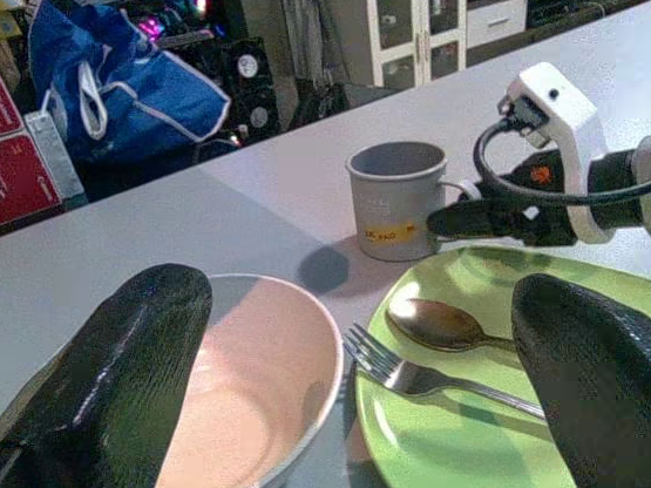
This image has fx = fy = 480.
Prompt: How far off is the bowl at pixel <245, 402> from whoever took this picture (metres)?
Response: 0.276

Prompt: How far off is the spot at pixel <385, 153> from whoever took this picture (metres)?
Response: 0.409

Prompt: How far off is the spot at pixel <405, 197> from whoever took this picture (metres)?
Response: 0.360

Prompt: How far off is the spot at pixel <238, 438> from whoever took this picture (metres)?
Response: 0.260

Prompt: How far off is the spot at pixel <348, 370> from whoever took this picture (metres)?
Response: 0.300

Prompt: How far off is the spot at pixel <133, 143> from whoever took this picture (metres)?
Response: 0.746

